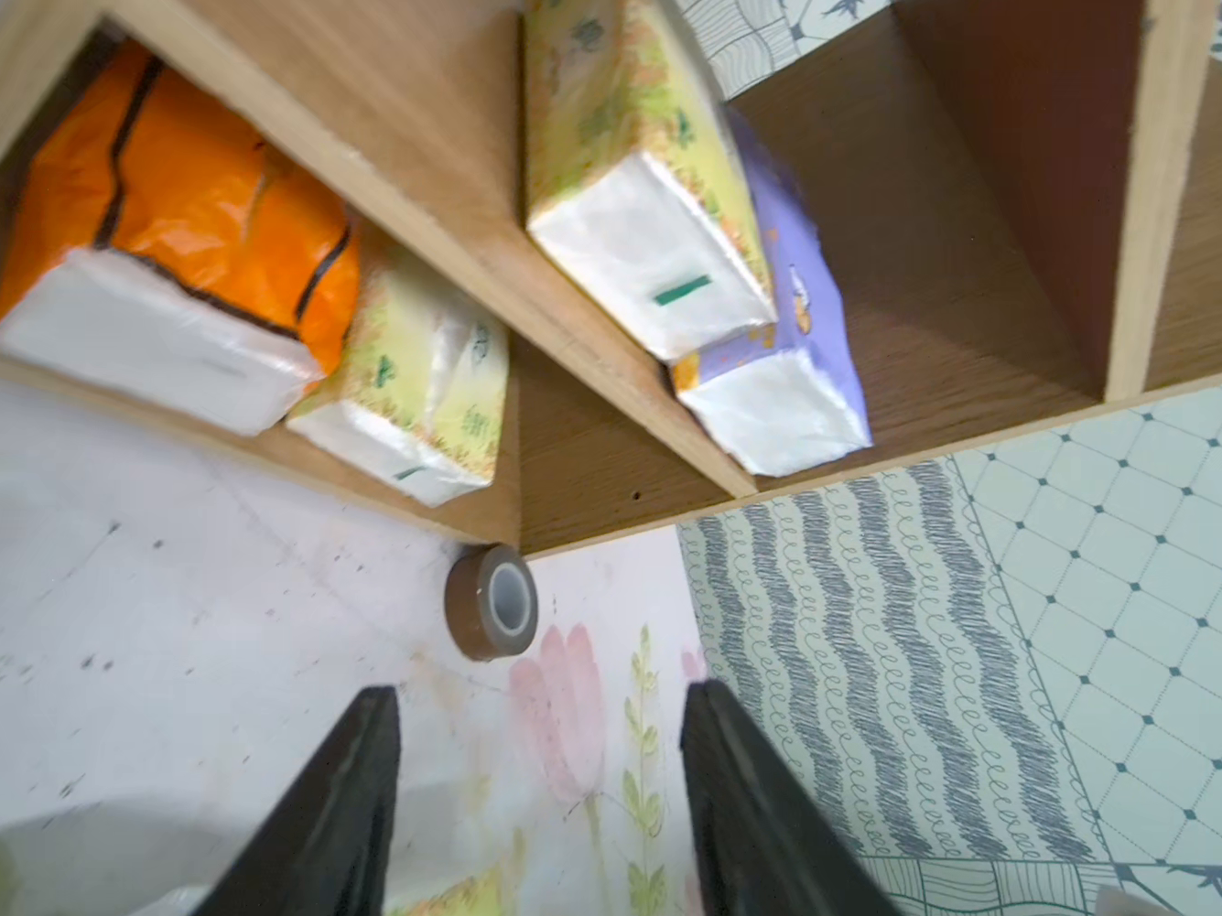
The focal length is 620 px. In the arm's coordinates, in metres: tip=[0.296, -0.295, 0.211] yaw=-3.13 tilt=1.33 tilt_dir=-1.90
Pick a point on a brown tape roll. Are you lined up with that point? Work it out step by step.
Brown tape roll: at (490, 599)
Going straight down, the gripper lands at: (30, 816)
Offset right in the picture ≈ 0.169 m
Offset up in the picture ≈ 0.105 m
Picture right, in the arm's axes = (cos(yaw), sin(yaw)) = (cos(-3.13), sin(-3.13)) = (-1.000, -0.012)
Picture up, in the arm's axes = (-sin(yaw), cos(yaw)) = (0.012, -1.000)
Move = offset right × picture right + offset up × picture up = 0.169 × (-1.000, -0.012) + 0.105 × (0.012, -1.000) = (-0.168, -0.107) m
Goal = tip + move = (0.296, -0.295) + (-0.168, -0.107) = (0.128, -0.402) m
Distance to move = √((-0.168)² + (-0.107)²) = 0.199 m
Lined up (within 0.02 m)? 0.199 ≥ 0.02, so no
